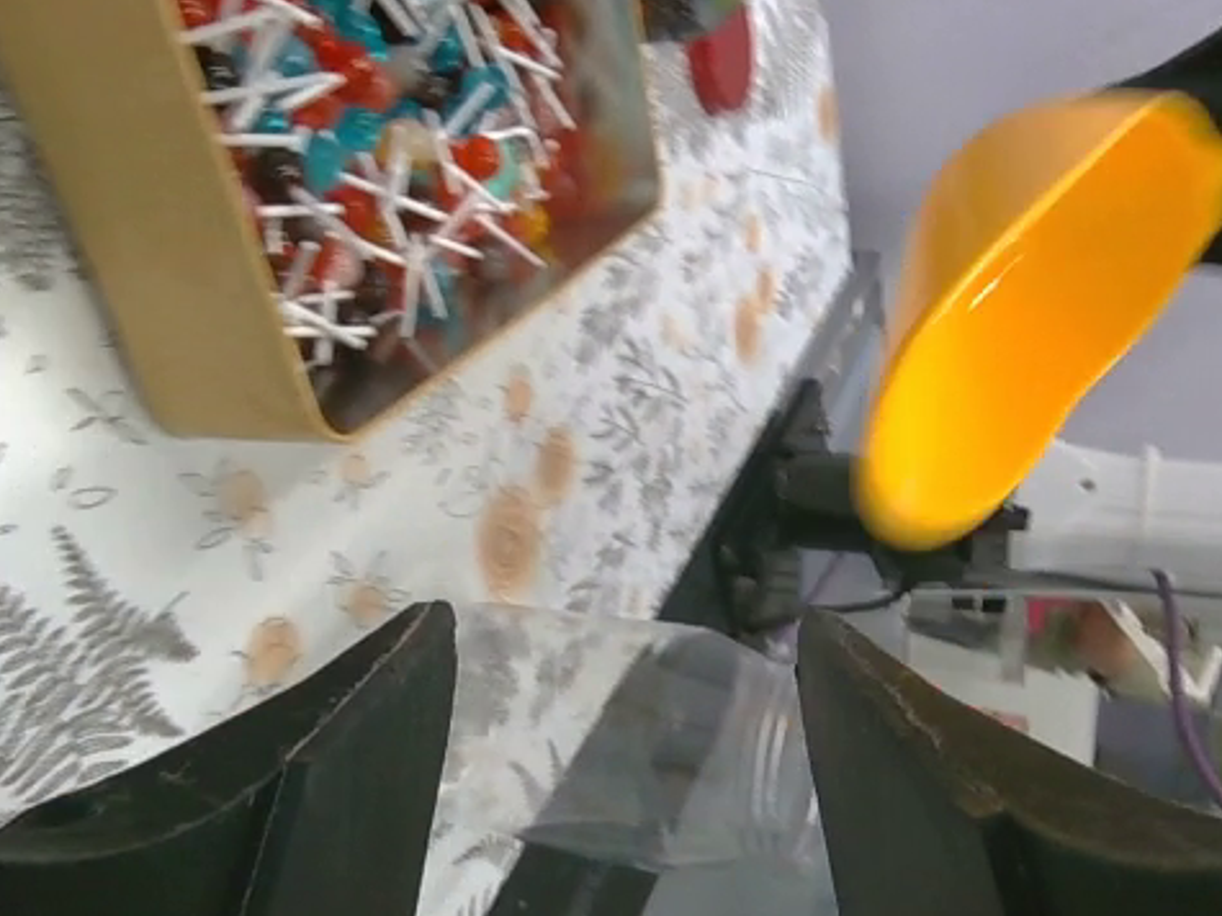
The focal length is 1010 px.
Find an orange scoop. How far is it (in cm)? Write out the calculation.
Location: (1056, 235)
Opposite edges: (921, 214), (1112, 363)
Span in pixels = √((1112 - 921)² + (363 - 214)²) = 242 px
True span ≈ 4.7 cm
Distance = focal length × true span / span in pixels = 1010 × 4.7 / 242 = 19.6 cm
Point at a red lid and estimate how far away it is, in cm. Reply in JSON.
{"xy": [719, 60], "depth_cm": 48.6}
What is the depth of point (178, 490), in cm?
24.0
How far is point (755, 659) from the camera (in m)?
0.28
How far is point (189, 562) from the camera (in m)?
0.24
